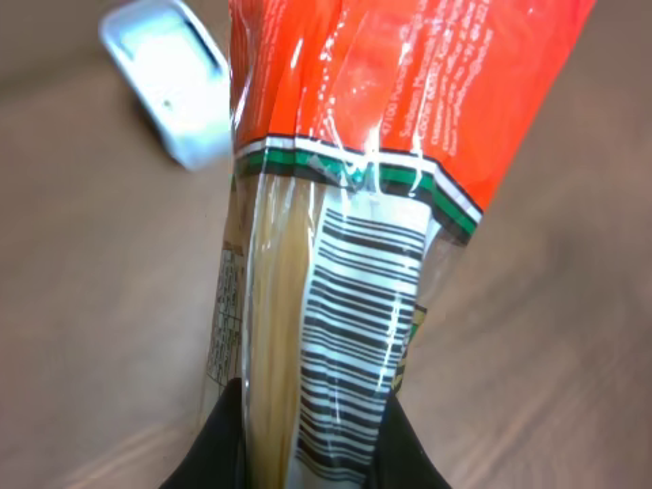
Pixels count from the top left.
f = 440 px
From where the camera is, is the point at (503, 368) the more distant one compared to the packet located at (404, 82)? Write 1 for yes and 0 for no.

1

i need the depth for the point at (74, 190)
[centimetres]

42.2 centimetres from the camera.

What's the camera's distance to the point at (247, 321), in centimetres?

Looks like 6.8 centimetres.

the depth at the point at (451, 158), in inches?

Maybe 2.6 inches.

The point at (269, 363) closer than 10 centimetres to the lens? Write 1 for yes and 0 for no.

1

